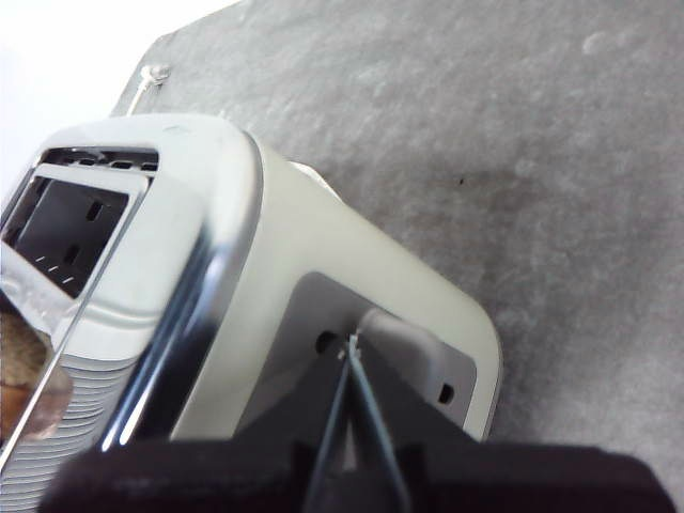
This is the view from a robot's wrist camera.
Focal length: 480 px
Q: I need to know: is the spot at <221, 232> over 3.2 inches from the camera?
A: yes
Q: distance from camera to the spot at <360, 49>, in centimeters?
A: Along the camera's viewing axis, the spot at <360, 49> is 45.5 centimeters out.
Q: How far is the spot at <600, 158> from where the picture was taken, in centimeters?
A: The distance from the camera to the spot at <600, 158> is 26.0 centimeters.
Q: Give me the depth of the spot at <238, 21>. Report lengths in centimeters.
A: The spot at <238, 21> appears at a camera distance of 69.6 centimeters.
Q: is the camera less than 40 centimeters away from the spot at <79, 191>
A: yes
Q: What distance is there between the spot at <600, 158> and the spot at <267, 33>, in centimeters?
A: Going straight from the spot at <600, 158> to the spot at <267, 33> covers 48.2 centimeters.
